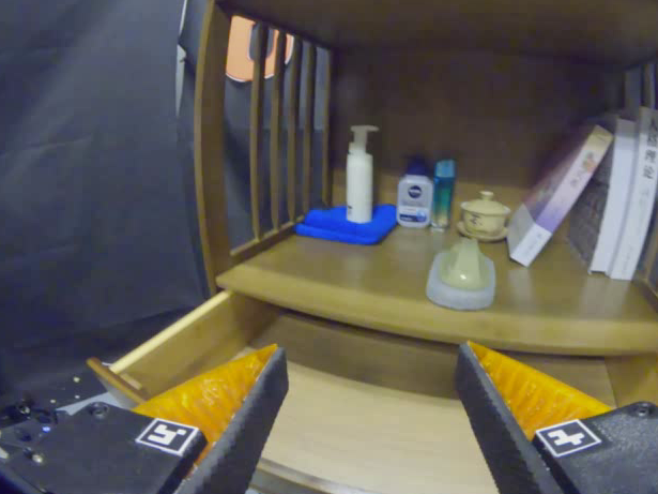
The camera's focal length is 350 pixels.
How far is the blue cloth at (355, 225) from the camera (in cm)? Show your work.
Physical size ≈ 16.7 cm
Endpoints: (295, 227), (395, 224)
Size in the image = sqrt((395 - 295)^2 + (227 - 224)^2) = 100 px
Depth = focal length * physical size / size in the image = 350 * 16.7 / 100 = 58.5 cm
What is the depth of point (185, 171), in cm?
107.4
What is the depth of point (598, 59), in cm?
42.2
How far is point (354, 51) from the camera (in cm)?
58.3
